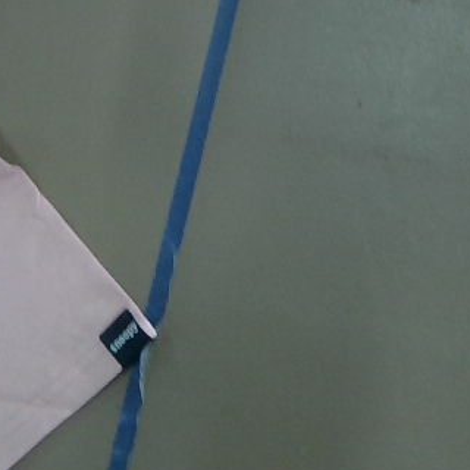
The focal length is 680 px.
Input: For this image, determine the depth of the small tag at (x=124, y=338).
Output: Measured from the camera, the small tag at (x=124, y=338) is 33 centimeters away.
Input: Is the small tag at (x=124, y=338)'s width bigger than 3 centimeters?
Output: No
